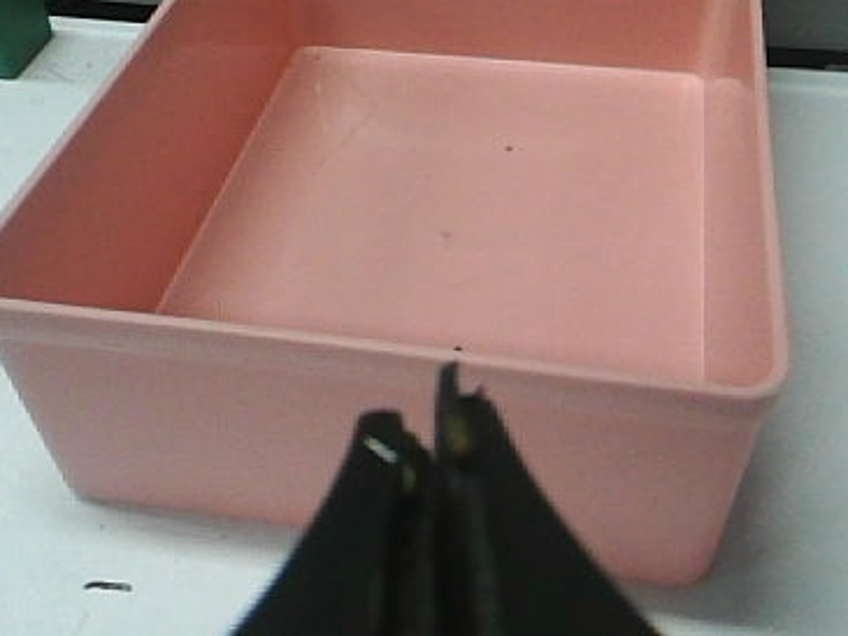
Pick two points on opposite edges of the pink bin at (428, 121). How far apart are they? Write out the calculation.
Real size: about 23.9 cm
Opposite edges: (63, 141), (778, 247)
Size in the image = sqrt((778 - 63)^2 + (247 - 141)^2) = 723 px
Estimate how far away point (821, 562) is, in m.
0.372
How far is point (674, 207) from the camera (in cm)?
51.1
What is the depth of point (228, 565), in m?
0.379
